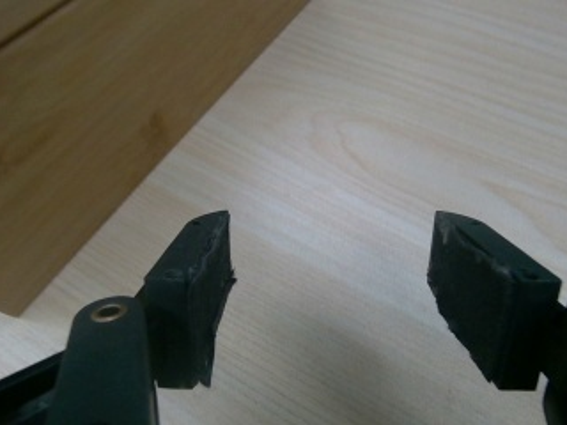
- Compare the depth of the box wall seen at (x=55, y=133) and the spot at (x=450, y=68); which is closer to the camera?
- The box wall seen at (x=55, y=133).
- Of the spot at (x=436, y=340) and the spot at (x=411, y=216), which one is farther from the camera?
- The spot at (x=411, y=216).
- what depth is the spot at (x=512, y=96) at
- 7.3 inches.
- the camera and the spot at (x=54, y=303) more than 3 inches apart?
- Yes.
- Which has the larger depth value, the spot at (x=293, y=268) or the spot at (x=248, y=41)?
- The spot at (x=248, y=41).
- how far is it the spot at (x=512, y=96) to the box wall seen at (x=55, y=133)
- 7.8 inches.
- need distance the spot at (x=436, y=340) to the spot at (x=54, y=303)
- 5.3 inches.
